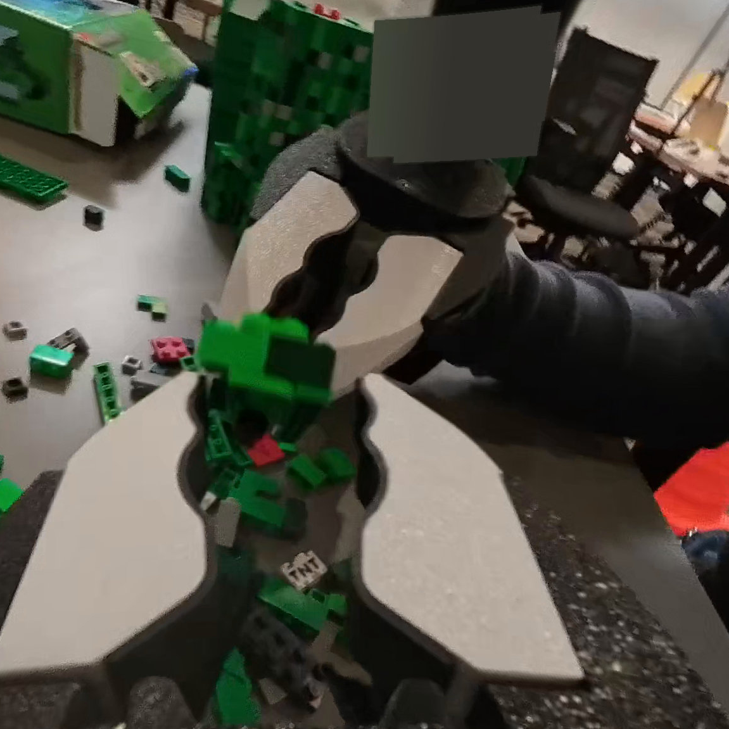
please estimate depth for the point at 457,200 Roughly 0.211 m from the viewpoint.
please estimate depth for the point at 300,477 Roughly 0.218 m from the viewpoint.
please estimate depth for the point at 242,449 Roughly 0.218 m from the viewpoint.
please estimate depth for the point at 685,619 Roughly 0.256 m from the viewpoint.
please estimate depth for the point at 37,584 Roughly 0.062 m from the viewpoint.
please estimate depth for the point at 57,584 Roughly 0.062 m from the viewpoint.
